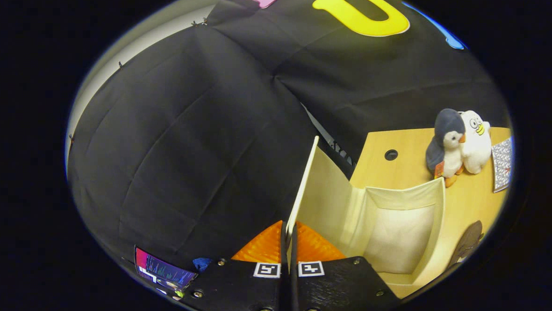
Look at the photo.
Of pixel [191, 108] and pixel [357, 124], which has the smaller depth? Of pixel [191, 108] and pixel [357, 124], the one in front from the camera's view is pixel [191, 108].
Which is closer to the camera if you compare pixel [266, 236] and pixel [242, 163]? Of pixel [266, 236] and pixel [242, 163], the one in front from the camera's view is pixel [266, 236].
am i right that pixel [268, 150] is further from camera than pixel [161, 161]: Yes
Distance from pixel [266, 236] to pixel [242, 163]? The straight-line distance between pixel [242, 163] and pixel [266, 236] is 61.8 centimetres.
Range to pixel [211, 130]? The scene depth at pixel [211, 130] is 64.0 centimetres.
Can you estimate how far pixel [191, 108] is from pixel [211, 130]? The actual distance between pixel [211, 130] and pixel [191, 108] is close to 15.9 centimetres.
